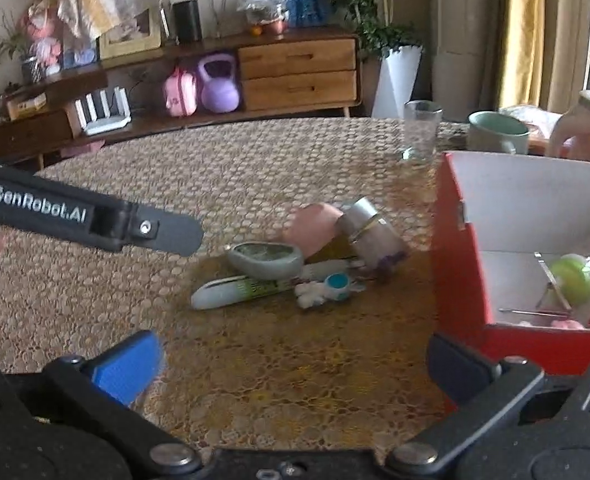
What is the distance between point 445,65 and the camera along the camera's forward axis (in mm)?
1656

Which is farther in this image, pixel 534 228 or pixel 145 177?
pixel 145 177

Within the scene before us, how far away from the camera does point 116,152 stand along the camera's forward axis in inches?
26.68

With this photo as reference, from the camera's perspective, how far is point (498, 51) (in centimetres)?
142.1

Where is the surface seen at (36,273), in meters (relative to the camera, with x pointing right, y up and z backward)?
(-0.298, -0.039, -0.411)

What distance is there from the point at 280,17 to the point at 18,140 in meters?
1.38

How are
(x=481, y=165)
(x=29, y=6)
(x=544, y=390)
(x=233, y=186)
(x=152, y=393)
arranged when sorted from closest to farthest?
(x=544, y=390) < (x=152, y=393) < (x=481, y=165) < (x=233, y=186) < (x=29, y=6)

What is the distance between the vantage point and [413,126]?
53.2 cm

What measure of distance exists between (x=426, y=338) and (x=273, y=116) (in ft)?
5.25

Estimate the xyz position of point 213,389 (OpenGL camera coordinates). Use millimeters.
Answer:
(-60, -110, -285)

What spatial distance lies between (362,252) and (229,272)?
0.13 m

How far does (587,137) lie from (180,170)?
561 mm

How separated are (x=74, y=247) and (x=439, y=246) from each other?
0.41 m

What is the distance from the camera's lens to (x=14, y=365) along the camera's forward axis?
298mm

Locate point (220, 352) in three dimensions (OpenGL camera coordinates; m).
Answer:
(-0.059, -0.088, -0.315)

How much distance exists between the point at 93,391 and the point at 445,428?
0.217 ft

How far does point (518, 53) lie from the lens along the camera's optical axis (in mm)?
1351

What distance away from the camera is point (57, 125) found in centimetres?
164.5

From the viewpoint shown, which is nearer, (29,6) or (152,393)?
(152,393)

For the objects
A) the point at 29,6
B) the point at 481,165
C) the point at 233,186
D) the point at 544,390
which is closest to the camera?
the point at 544,390

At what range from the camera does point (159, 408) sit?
273 millimetres

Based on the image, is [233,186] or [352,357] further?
[233,186]

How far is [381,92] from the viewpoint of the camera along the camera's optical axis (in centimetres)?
173.5
